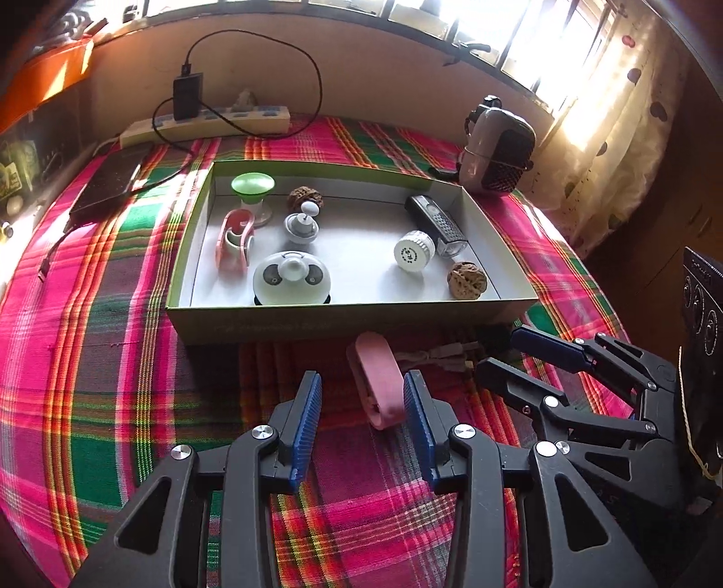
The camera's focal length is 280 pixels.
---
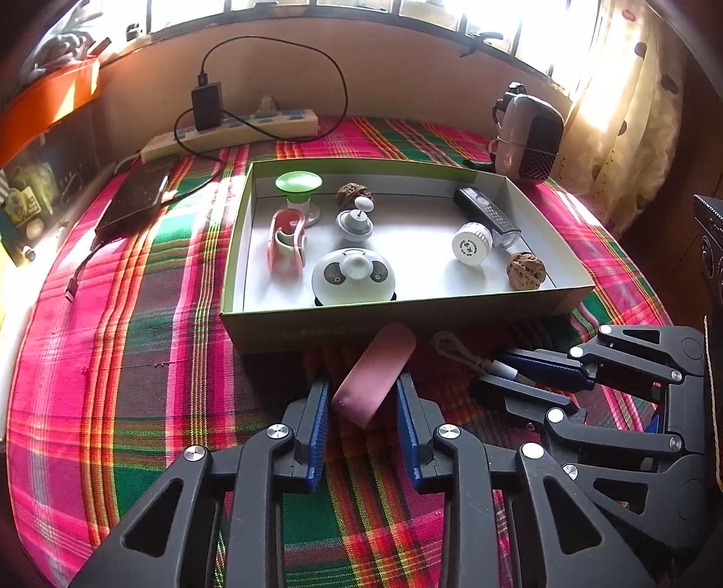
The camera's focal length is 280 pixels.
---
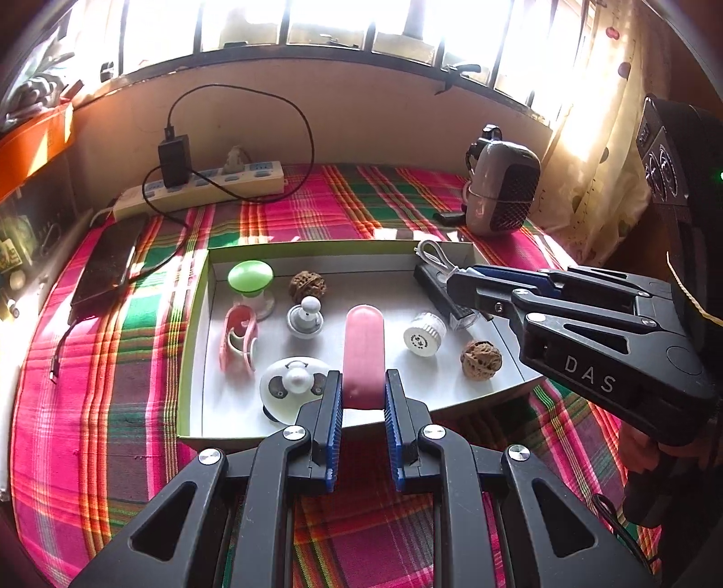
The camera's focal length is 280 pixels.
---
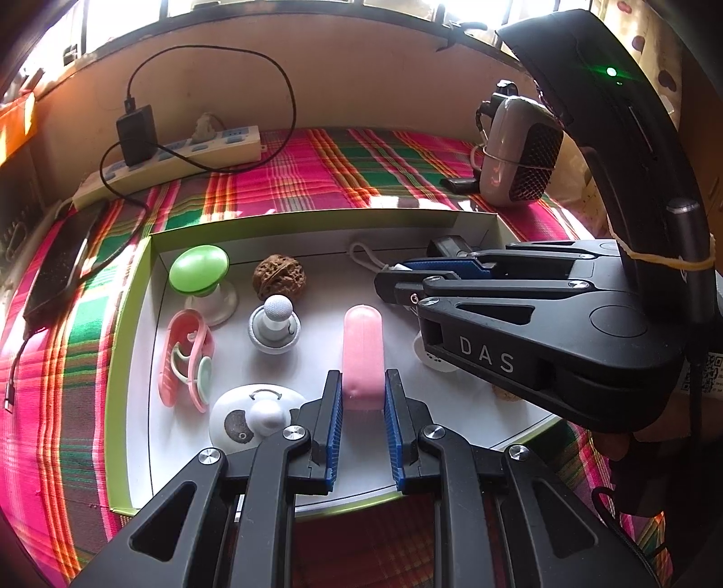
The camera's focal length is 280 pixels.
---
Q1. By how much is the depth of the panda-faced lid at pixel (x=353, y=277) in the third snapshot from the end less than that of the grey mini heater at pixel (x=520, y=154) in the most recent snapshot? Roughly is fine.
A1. 0.07 m

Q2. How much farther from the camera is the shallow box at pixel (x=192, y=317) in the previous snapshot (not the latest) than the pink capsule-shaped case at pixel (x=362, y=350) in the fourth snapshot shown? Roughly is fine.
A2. 0.03 m

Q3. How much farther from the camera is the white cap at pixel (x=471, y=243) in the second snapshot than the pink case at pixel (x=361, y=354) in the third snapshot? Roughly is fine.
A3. 0.06 m

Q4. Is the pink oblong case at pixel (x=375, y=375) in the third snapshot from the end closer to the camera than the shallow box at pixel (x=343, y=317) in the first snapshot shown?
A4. yes

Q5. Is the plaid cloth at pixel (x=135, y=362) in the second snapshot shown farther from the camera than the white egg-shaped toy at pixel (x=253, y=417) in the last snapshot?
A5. yes

